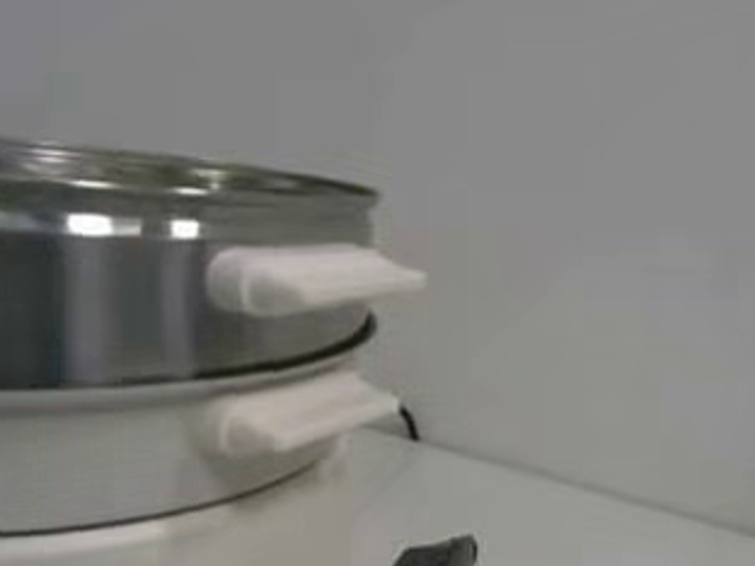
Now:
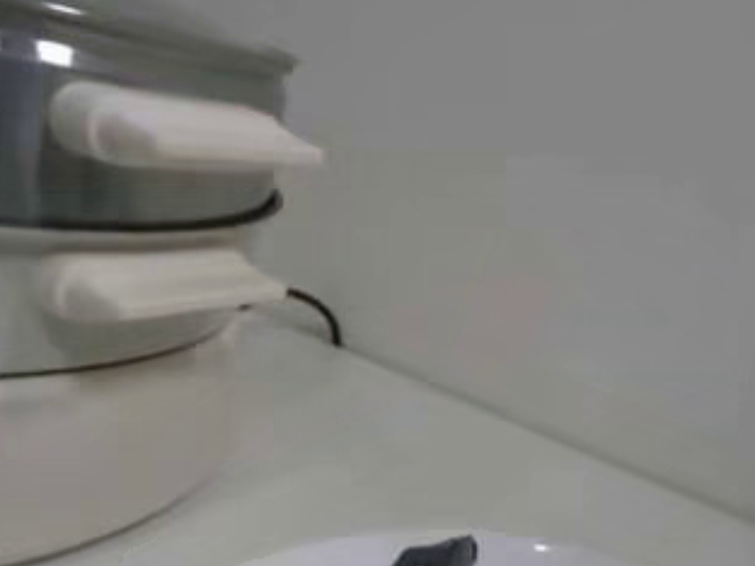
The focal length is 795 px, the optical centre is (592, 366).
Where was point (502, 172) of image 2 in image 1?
[556, 259]
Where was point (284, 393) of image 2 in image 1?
[378, 492]
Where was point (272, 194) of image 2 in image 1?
[368, 316]
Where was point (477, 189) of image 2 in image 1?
[534, 277]
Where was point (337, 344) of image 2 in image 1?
[415, 439]
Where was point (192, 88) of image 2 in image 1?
[306, 235]
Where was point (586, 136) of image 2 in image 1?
[633, 216]
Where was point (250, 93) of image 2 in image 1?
[350, 231]
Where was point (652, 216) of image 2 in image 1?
[705, 282]
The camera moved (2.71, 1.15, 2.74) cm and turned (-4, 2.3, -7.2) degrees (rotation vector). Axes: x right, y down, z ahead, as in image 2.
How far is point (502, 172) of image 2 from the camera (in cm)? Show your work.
In image 1: (556, 259)
Lens distortion: small
Corrected for the turn = (556, 259) rotated by (4, -2.3, 7.2) degrees = (541, 196)
Shift in x = 541 - 502 = 39 px
Pixels from centre = 541 - 592 = -51 px
Depth = (focal length · move right - pixels from centre · move ahead) / shift = (795 · 2.71 - (-51) · 2.74) / 39 = (2154.45 - (-139.74)) / 39 = 2294.19 / 39 = 58.8 cm
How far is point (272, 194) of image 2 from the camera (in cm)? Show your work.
In image 1: (368, 316)
Lens distortion: small
Corrected for the turn = (368, 316) rotated by (4, -2.3, 7.2) degrees = (343, 229)
Shift in x = 343 - 272 = 71 px
Pixels from centre = 343 - 592 = -249 px
Depth = (focal length · move right - pixels from centre · move ahead) / shift = (795 · 2.71 - (-249) · 2.74) / 71 = (2154.45 - (-682.26)) / 71 = 2836.71 / 71 = 40.0 cm
